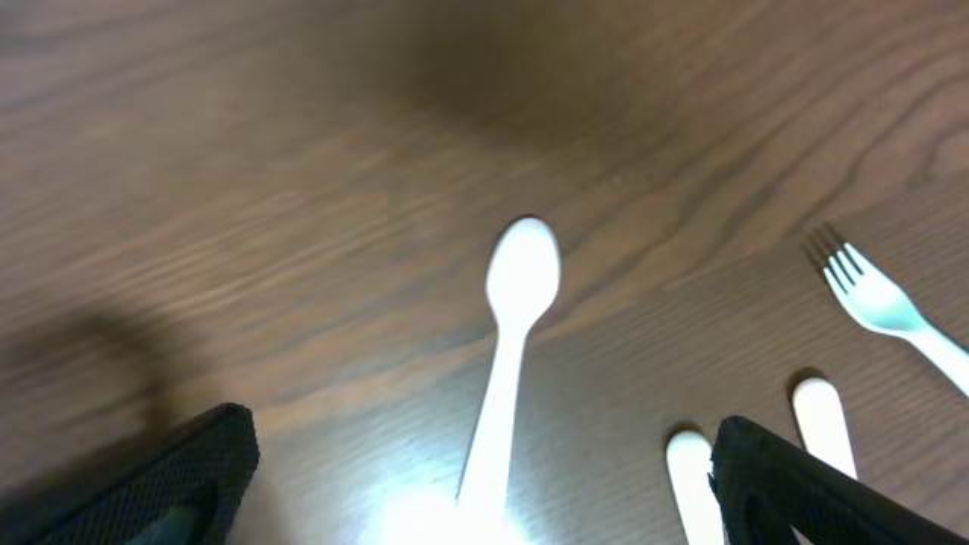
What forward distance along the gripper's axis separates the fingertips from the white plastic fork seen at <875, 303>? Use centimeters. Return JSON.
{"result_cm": 14}

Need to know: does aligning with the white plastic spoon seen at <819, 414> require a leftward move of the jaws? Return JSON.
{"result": false}

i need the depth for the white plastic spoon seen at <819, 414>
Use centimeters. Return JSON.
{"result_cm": 25}

